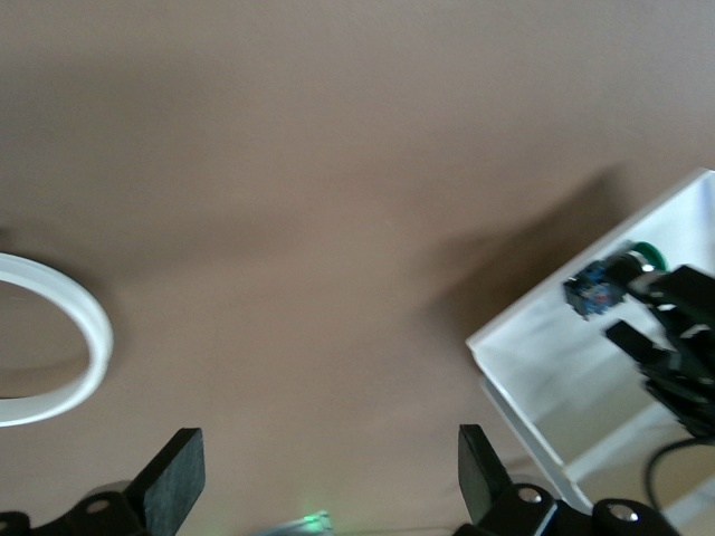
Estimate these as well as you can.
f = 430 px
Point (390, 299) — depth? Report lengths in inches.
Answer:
~17.4 inches.
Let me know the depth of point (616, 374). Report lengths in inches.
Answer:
~17.9 inches.
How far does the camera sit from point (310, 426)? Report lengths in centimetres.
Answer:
~51.0 centimetres.
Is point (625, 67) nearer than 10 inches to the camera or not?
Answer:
No.
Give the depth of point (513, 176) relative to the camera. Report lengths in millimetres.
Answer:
~406 millimetres.
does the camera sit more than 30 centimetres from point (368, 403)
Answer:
Yes.
